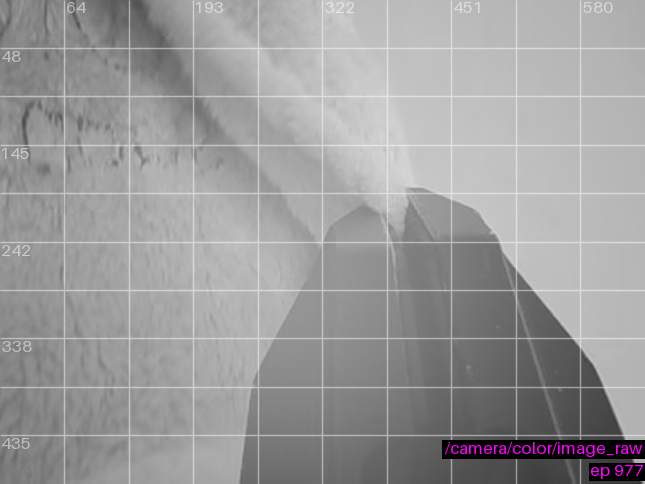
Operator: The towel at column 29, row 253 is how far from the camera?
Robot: Approx. 0.087 m
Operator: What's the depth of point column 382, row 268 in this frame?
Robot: Approx. 0.073 m
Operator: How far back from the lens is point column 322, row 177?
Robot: Approx. 0.090 m
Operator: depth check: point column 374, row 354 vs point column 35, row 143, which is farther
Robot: Point column 35, row 143
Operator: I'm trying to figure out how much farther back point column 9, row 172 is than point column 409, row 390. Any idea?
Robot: Approx. 0.023 m
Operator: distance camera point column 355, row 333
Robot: Approx. 0.066 m
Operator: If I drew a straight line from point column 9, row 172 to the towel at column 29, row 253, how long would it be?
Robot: Approx. 0.010 m
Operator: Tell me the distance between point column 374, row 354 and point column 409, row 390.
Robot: Approx. 0.004 m
